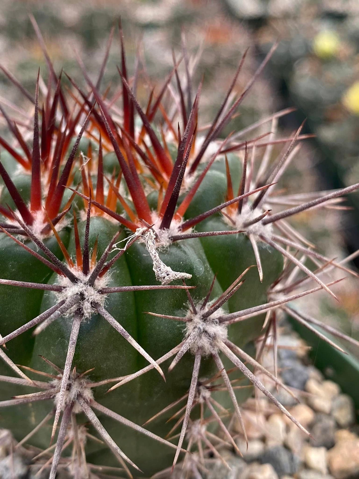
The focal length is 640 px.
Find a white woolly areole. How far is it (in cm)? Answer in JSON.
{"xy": [40, 224], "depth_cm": 12.0}
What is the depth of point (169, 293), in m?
0.12
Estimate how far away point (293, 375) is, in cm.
17.8
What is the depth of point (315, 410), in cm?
17.0
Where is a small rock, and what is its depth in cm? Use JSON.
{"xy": [251, 424], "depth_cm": 16.4}
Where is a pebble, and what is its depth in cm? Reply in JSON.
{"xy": [281, 460], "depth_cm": 15.4}
